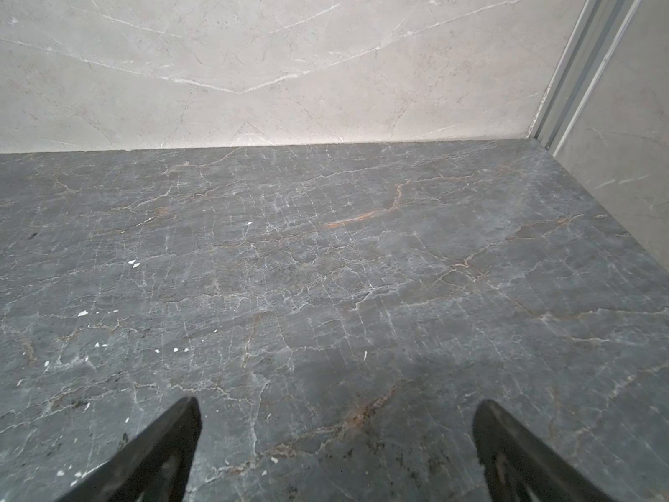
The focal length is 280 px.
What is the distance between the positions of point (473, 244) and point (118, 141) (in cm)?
52.4

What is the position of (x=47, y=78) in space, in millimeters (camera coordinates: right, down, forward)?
(-389, -221, 388)

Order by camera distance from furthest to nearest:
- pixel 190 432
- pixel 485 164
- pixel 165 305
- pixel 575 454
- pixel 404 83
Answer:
1. pixel 404 83
2. pixel 485 164
3. pixel 165 305
4. pixel 575 454
5. pixel 190 432

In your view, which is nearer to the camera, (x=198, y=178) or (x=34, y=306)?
(x=34, y=306)

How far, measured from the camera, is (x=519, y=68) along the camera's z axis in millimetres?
373

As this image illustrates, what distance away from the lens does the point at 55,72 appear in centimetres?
38.2

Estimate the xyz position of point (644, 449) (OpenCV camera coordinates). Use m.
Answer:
(0.174, 0.104, 0.155)

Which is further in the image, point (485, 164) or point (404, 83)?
point (404, 83)

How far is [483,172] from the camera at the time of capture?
1.127 ft

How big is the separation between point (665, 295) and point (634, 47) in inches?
10.64

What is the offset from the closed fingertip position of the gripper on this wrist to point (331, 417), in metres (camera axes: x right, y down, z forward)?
(-0.002, 0.045, 0.078)

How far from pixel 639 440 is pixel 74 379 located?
35.5cm

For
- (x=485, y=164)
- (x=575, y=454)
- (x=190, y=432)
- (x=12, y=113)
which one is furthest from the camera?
(x=12, y=113)

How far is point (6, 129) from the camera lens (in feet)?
1.419

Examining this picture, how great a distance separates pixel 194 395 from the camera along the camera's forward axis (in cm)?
18.5

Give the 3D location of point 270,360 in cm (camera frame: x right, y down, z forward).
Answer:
(-4.5, 7.2, 19.8)

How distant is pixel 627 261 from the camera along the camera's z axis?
24.3cm

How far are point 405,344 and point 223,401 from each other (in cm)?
12.6

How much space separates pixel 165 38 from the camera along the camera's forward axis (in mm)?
356

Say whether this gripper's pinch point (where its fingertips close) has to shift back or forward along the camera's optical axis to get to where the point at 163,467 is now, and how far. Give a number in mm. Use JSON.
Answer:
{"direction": "back", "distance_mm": 19}

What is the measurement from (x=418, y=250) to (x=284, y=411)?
167 mm

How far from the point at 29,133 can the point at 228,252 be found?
43.5 cm

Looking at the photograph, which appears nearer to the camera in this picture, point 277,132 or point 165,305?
point 165,305

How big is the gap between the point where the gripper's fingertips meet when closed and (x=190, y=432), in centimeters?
4.6

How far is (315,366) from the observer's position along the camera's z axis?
0.194m

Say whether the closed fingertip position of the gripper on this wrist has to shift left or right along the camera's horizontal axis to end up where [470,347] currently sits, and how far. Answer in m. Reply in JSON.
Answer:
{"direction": "right", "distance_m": 0.096}

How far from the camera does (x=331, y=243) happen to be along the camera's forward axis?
0.894 feet
